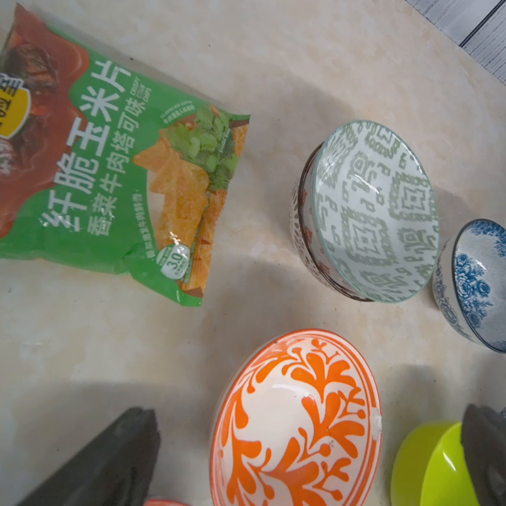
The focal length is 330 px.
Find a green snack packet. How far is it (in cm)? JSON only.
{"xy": [74, 163], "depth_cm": 16.2}
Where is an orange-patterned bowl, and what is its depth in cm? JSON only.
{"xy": [295, 446], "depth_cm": 22.4}
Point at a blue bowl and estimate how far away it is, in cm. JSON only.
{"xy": [480, 273], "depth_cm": 32.5}
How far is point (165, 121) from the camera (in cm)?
19.1
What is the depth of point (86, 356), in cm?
18.3
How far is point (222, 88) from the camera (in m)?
0.252
